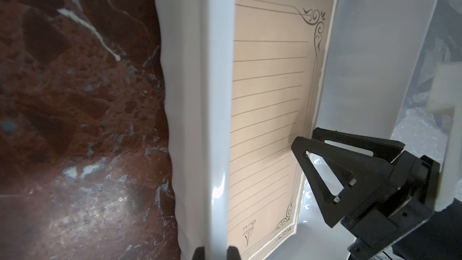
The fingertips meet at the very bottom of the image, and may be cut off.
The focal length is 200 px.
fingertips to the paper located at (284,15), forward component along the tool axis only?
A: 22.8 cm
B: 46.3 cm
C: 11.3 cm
C
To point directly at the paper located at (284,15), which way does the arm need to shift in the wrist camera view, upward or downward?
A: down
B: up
B
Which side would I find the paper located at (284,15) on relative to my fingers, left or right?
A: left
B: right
B
